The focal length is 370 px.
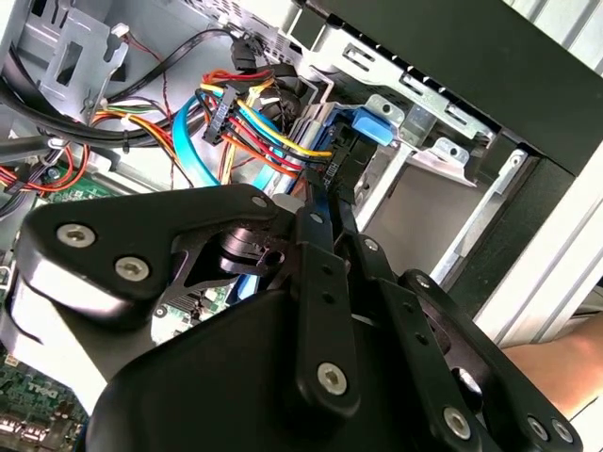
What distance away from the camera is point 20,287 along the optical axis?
0.223 ft

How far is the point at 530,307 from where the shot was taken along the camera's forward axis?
385 millimetres

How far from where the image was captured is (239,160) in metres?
0.31

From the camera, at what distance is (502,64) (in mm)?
140

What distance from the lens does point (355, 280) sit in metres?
0.11

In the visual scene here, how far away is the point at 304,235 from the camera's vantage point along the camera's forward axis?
108 millimetres

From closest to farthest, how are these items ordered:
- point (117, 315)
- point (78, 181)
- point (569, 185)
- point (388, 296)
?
point (117, 315)
point (388, 296)
point (569, 185)
point (78, 181)

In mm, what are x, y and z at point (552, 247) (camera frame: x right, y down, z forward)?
(251, 23, 367)

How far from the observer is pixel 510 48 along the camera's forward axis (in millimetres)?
139

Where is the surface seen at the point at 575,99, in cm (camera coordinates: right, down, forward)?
(10.9, -5.0, 14.6)

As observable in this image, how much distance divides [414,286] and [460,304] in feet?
0.21

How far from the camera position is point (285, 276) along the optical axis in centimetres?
9.7

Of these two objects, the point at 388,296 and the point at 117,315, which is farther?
the point at 388,296

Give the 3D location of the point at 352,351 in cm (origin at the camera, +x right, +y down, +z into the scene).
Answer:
(1.0, 2.5, 7.1)

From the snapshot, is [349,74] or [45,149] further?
[45,149]

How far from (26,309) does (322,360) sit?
0.06 m

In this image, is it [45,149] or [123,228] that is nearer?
[123,228]

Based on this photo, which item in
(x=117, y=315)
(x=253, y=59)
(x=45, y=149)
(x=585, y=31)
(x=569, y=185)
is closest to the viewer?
(x=117, y=315)

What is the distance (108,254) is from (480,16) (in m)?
0.15

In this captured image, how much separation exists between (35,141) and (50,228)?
23.2 cm

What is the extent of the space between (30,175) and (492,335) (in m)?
0.44

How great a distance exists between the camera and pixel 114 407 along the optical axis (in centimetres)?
5.2

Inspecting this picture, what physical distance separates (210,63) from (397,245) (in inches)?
7.73
